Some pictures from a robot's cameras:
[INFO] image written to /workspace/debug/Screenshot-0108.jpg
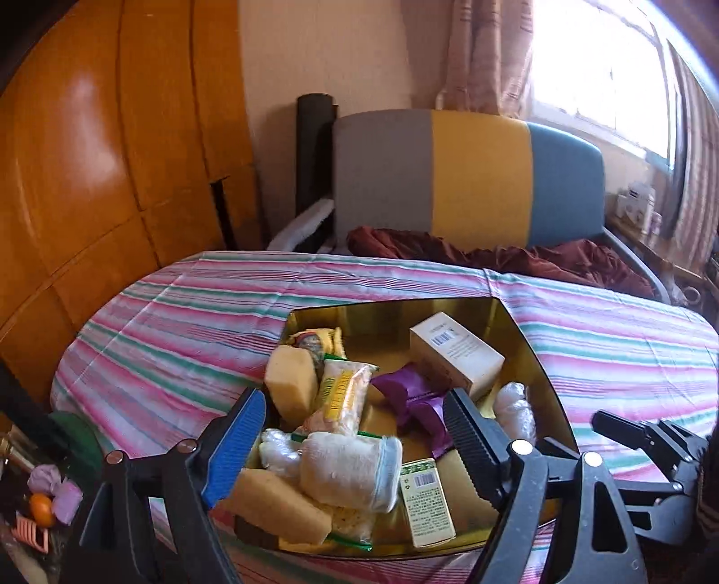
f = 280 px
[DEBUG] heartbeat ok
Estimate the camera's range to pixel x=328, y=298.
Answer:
443 mm or so.
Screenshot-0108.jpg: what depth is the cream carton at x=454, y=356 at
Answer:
Somewhere near 255 mm.
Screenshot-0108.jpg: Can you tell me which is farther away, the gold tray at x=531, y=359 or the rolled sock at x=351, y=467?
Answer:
The gold tray is more distant.
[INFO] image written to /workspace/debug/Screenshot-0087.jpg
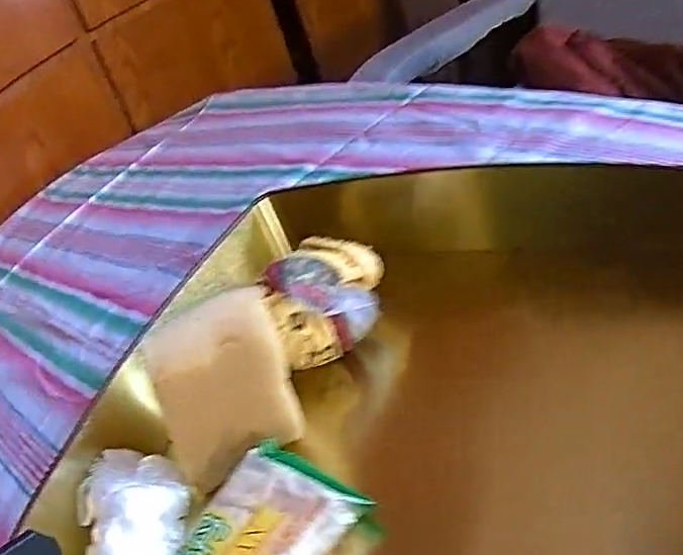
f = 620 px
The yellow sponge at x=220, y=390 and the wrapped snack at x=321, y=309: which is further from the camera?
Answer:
The wrapped snack lies farther out.
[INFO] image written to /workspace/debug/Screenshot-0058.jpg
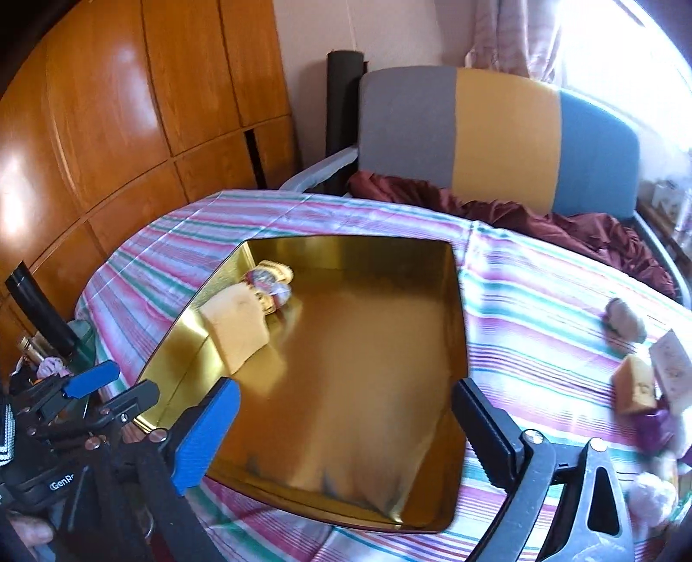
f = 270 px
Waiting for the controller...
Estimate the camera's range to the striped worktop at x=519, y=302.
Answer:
The depth is 268 mm.
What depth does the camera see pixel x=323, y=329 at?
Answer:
Looks like 277 mm.
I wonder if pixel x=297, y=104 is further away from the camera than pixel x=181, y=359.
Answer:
yes
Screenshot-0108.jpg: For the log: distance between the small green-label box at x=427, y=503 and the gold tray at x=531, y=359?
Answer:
They're about 183 mm apart.
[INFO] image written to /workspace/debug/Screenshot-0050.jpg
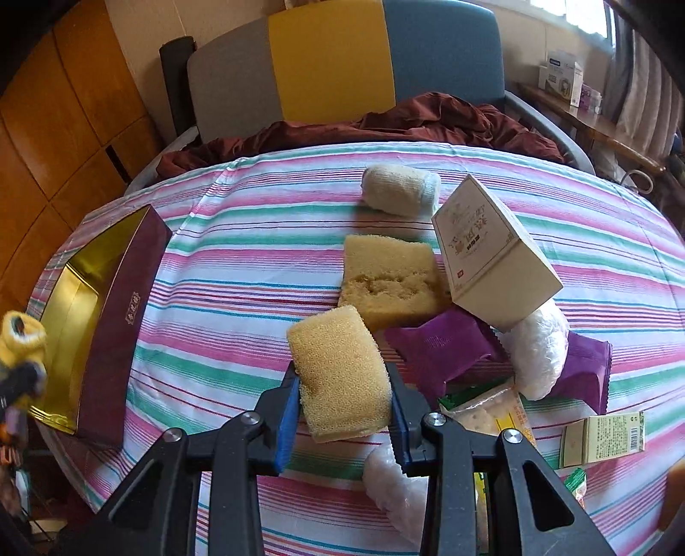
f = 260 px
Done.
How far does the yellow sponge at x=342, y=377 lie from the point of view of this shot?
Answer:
Close to 99 mm.
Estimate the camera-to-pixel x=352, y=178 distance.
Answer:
I'd say 285 mm.
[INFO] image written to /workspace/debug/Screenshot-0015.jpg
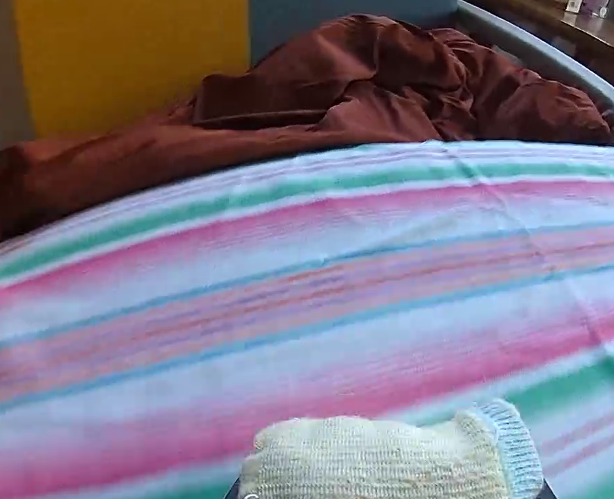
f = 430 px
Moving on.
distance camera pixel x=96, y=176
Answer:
Its depth is about 224 mm.
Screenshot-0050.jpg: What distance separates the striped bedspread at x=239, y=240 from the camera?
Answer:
The striped bedspread at x=239, y=240 sits about 251 mm away.
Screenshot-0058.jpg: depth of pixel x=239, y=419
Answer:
It's 212 mm away.
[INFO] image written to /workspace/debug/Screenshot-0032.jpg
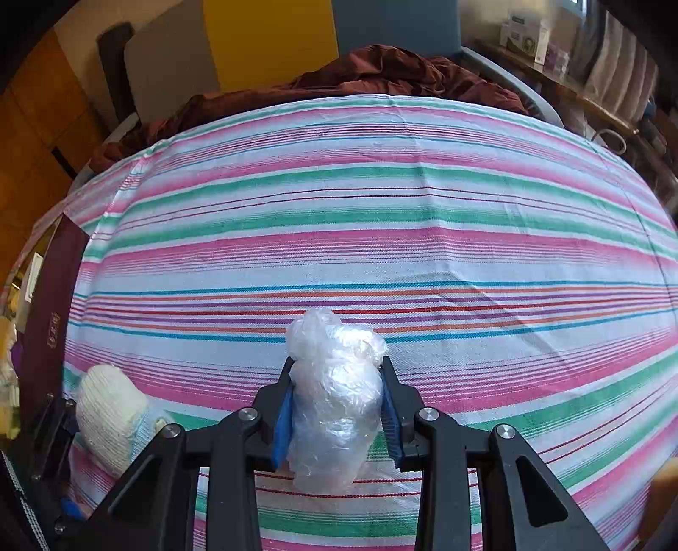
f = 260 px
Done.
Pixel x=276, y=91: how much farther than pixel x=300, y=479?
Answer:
Pixel x=276, y=91 sits 178 mm further back.
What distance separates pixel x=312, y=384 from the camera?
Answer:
92 mm from the camera.
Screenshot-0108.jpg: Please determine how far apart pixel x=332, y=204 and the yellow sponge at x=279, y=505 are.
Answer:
It comes to 1018 mm.
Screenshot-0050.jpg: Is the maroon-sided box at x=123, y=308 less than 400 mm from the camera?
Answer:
yes
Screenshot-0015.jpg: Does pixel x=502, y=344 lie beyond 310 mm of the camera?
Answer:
no
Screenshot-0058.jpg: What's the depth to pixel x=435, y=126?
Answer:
I'd say 737 mm.
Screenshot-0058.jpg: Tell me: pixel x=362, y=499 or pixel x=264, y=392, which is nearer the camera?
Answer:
Pixel x=362, y=499, I think.
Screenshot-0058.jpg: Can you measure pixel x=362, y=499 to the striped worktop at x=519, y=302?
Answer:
That's roughly 267 mm.
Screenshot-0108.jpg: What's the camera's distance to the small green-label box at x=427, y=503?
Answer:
Approximately 159 mm.
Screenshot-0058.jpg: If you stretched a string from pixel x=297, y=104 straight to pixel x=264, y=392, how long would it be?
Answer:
1463 mm or so.
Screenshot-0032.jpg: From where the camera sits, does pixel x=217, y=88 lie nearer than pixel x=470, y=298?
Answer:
no
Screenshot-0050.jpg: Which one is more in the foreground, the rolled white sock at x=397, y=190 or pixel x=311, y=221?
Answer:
Closer: the rolled white sock at x=397, y=190
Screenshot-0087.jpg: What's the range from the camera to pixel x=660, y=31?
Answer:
814 mm from the camera.
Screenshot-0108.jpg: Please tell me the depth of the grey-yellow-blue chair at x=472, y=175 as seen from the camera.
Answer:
It's about 823 mm away.
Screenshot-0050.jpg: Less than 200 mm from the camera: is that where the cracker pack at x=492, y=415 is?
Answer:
yes
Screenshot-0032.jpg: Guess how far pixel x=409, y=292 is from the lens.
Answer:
Estimated at 138 mm.
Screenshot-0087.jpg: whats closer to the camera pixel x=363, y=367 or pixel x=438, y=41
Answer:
Pixel x=363, y=367 is nearer.
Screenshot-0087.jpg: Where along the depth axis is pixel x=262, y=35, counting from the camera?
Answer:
I'd estimate 1154 mm.
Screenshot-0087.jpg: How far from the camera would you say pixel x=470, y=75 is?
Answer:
876 mm or so.
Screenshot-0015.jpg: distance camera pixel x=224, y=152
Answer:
The camera is 243 mm from pixel x=224, y=152.
